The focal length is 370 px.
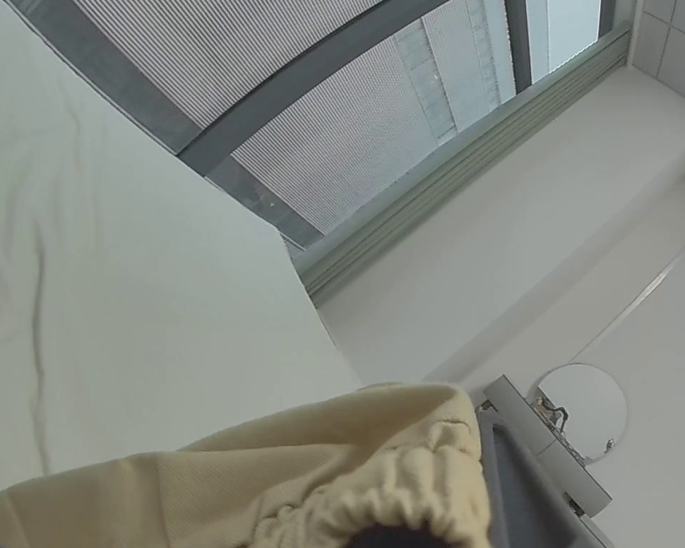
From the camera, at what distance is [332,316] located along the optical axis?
2.28 meters

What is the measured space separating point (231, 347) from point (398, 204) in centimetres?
138.1

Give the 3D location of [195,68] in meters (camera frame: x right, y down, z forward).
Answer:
(-0.583, -0.718, 1.238)

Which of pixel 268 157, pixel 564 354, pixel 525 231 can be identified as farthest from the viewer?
pixel 564 354

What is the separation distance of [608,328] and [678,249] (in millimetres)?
865

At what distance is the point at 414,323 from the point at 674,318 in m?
1.90

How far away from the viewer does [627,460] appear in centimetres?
184.3

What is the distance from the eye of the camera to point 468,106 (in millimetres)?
1869

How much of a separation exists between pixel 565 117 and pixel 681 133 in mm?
819

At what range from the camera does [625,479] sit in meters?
1.82

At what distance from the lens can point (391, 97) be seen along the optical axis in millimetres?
1614

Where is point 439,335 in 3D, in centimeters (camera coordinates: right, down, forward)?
(51.6, 34.2, 195.7)

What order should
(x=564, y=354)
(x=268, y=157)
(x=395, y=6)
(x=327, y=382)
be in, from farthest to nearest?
(x=564, y=354), (x=268, y=157), (x=395, y=6), (x=327, y=382)

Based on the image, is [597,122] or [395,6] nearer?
[395,6]

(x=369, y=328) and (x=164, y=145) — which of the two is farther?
(x=369, y=328)

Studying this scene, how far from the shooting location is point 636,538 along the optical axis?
1.66 metres

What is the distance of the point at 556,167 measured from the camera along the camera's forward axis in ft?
6.21

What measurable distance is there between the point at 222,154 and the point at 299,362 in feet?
2.92

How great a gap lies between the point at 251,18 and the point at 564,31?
6.124 ft

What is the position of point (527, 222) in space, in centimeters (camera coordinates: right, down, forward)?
(104.6, -28.4, 188.8)

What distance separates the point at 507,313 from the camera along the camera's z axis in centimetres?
187.0

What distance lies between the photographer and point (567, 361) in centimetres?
219.8
